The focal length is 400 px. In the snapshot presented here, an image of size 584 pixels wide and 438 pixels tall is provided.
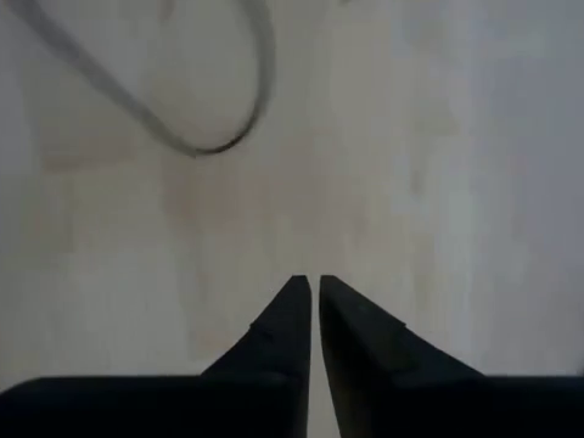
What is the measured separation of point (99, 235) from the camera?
161mm

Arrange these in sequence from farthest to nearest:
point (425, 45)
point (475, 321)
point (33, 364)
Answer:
point (475, 321)
point (425, 45)
point (33, 364)

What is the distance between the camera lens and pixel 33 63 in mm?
141

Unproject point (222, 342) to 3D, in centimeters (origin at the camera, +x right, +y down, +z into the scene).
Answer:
(-3.4, 6.0, 19.2)

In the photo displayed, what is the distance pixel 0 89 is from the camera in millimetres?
139

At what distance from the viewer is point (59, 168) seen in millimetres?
151

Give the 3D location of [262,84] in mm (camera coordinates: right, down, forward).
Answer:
(-13, -59, 173)

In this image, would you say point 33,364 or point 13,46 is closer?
point 13,46

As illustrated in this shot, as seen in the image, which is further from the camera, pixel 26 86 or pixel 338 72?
pixel 338 72

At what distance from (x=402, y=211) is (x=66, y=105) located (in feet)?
0.54

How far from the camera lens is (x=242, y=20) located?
165mm

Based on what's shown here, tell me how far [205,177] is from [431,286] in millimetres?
146

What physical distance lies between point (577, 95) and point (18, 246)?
12.01 inches

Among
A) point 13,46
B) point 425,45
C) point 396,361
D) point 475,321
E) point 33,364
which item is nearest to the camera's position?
point 396,361

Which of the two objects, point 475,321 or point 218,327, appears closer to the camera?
point 218,327

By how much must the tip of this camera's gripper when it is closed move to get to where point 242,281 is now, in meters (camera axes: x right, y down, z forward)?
(-0.030, 0.011, 0.080)

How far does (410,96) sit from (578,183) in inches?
5.58

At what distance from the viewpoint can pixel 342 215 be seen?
0.662ft

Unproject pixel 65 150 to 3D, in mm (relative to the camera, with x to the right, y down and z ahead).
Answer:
(-89, -27, 150)

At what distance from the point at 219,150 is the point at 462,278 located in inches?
6.45

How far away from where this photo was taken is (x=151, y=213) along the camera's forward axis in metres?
0.17

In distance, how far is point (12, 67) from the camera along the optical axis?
0.455 feet

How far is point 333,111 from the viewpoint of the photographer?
0.19m

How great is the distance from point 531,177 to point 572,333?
5.20 inches

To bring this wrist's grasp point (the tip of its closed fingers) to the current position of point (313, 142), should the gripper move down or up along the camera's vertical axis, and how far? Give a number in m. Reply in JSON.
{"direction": "up", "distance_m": 0.055}

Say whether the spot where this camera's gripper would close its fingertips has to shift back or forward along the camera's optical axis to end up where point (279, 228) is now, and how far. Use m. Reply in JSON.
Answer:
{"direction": "forward", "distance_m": 0.081}

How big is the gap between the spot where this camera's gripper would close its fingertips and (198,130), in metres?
0.09
